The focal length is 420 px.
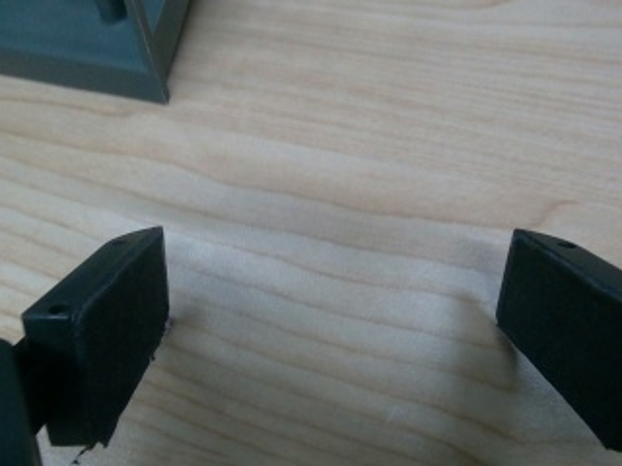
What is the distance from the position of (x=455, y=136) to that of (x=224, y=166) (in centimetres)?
7.2

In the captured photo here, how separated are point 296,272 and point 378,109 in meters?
0.064

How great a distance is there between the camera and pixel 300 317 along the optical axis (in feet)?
0.342

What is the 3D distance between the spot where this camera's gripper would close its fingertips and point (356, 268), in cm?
0.9

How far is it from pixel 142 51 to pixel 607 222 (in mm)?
142

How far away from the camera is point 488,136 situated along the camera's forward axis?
13.5 cm

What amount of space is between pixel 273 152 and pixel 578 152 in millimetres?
94

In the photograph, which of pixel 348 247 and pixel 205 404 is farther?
pixel 348 247

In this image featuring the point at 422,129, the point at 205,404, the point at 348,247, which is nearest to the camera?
the point at 205,404

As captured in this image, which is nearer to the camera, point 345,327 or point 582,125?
point 345,327

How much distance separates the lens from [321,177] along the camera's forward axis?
4.93 inches

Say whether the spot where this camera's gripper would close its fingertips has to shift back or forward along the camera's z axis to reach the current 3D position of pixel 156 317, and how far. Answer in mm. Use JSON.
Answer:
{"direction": "back", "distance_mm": 21}

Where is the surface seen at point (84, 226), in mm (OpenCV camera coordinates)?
(-63, -2, 115)

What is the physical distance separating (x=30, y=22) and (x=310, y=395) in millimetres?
145

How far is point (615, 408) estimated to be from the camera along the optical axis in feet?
0.218

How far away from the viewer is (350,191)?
0.404ft

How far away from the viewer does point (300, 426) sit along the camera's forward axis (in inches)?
3.64

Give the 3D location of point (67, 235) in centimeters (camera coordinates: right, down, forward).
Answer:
(-6.7, 0.1, 11.3)

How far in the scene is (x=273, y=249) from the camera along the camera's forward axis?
0.371 ft

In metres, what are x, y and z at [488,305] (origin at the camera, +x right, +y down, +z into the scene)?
(0.044, 0.018, 0.108)

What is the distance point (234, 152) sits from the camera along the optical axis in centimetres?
12.9

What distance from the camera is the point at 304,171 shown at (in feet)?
0.413

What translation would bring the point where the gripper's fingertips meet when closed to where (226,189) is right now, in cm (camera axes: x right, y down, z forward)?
(-2.8, -1.9, 0.9)

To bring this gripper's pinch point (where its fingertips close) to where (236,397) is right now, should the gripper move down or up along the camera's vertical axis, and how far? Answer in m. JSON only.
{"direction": "down", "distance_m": 0.031}

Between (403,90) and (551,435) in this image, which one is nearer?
(551,435)

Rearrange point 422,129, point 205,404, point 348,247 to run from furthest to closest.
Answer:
1. point 422,129
2. point 348,247
3. point 205,404

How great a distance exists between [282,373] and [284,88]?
0.306 feet
